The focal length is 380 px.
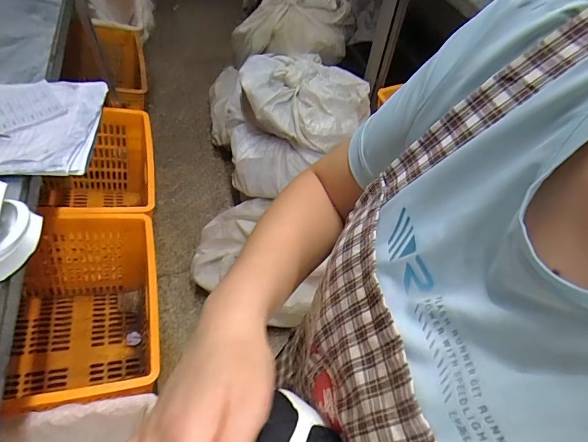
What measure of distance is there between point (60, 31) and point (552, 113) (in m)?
0.91

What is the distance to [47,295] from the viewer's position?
120.2 cm

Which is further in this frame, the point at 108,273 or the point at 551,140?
the point at 108,273

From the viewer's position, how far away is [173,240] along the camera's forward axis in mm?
1599

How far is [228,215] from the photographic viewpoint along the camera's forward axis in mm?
1483

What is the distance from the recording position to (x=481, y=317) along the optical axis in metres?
0.19

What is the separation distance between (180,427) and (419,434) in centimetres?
11.7

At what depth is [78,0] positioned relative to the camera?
3.490 feet

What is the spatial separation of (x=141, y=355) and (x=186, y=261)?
0.46 m

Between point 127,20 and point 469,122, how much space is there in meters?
1.96

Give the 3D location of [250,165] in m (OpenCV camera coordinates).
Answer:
(-0.167, -0.216, 1.454)

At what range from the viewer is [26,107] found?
58.1 centimetres

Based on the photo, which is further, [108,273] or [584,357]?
[108,273]

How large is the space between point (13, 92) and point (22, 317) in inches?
32.29

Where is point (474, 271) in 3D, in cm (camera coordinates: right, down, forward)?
(9.6, 2.7, 19.9)

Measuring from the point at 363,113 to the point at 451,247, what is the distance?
1300 millimetres

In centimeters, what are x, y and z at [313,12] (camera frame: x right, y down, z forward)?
(9.1, -94.8, 171.2)

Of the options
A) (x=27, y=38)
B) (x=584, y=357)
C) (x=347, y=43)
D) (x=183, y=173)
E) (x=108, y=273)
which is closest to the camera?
(x=584, y=357)

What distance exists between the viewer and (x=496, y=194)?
191 mm

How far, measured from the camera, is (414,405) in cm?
17.8

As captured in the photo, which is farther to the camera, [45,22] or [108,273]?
[108,273]

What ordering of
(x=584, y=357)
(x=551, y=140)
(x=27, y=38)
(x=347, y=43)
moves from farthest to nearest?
(x=347, y=43), (x=27, y=38), (x=551, y=140), (x=584, y=357)

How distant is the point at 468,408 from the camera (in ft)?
0.54
